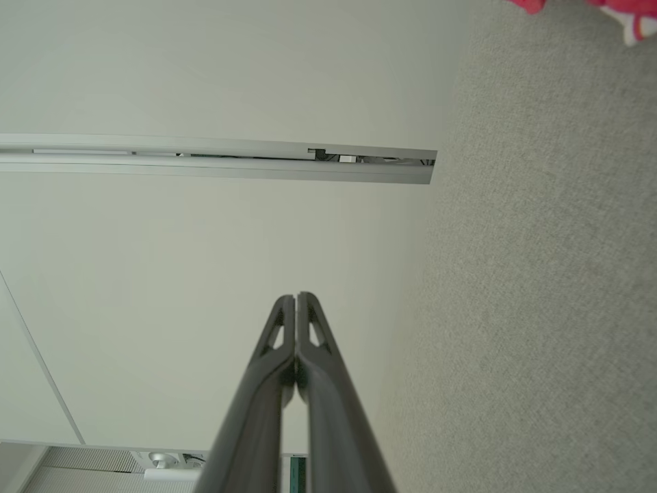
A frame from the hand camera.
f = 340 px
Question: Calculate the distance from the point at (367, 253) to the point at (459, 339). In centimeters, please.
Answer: About 46.1 centimeters, straight-line.

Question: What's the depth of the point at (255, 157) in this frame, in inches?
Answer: The camera is 25.1 inches from the point at (255, 157).

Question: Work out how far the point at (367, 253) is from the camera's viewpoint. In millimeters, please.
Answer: The depth is 746 millimeters.

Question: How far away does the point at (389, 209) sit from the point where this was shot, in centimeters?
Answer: I'd estimate 69.7 centimeters.

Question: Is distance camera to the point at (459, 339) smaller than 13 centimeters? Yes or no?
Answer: No

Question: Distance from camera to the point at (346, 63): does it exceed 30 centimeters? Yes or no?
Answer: Yes

